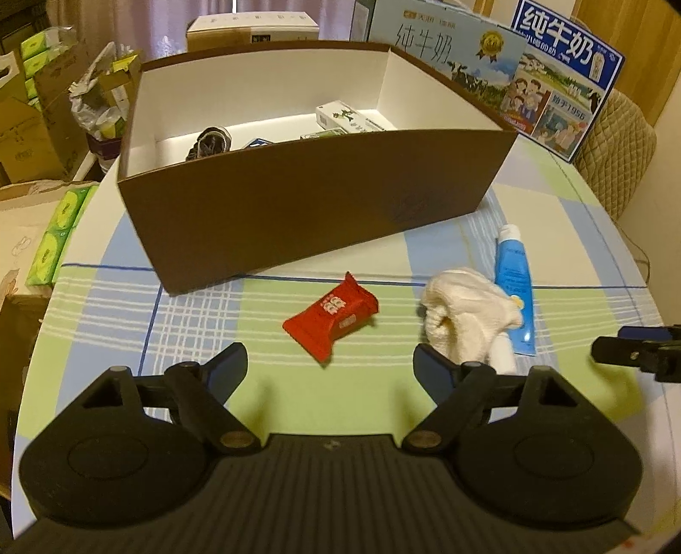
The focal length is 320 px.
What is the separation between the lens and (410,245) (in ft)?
1.019

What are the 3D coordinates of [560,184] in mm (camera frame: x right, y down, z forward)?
(398, -164, 457)

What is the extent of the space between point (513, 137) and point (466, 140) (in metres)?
0.073

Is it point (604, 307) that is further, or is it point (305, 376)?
point (604, 307)

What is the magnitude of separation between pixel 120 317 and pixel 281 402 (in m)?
0.151

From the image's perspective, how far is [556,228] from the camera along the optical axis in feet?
1.234

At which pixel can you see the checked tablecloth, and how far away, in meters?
(203, 307), 0.240 meters

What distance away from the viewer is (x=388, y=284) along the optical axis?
28.0 cm

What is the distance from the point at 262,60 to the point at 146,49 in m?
1.288

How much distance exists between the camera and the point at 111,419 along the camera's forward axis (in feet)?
0.182

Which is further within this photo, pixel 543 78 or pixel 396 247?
pixel 543 78

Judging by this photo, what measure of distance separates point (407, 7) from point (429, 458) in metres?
0.496

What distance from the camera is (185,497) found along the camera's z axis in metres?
0.041

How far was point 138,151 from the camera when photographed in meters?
0.215

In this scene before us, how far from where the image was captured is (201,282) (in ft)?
0.792

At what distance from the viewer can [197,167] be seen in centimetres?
15.9

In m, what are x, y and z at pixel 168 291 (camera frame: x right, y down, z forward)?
(-0.139, 0.012, 0.232)

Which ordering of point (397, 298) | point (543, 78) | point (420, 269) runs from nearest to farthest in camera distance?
point (397, 298), point (420, 269), point (543, 78)
